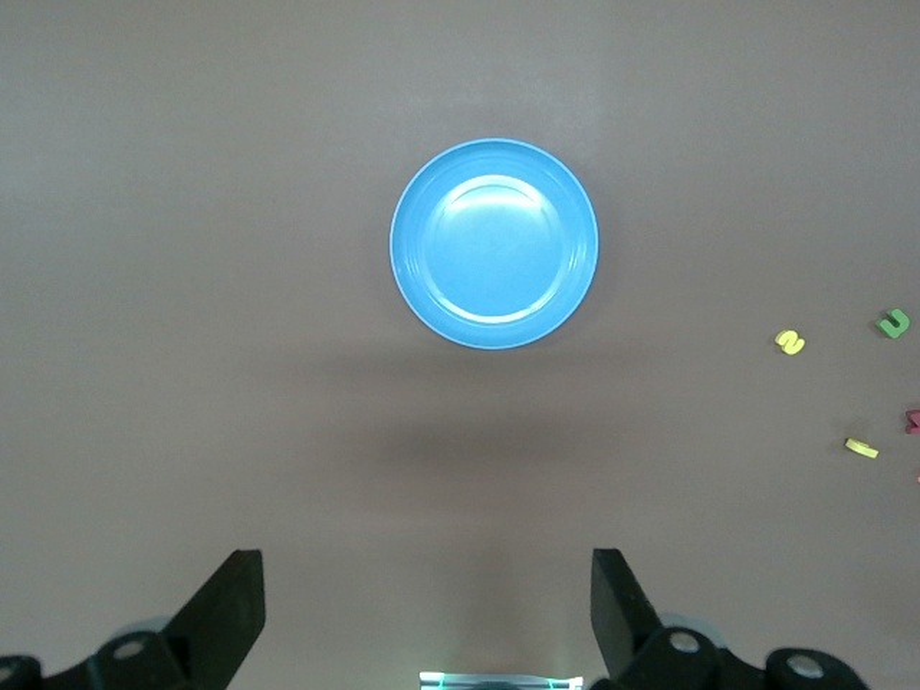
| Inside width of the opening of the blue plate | 184 millimeters |
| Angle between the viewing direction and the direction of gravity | 12 deg |
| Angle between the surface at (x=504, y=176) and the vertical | 81 deg |
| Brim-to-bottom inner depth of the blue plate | 18 millimeters |
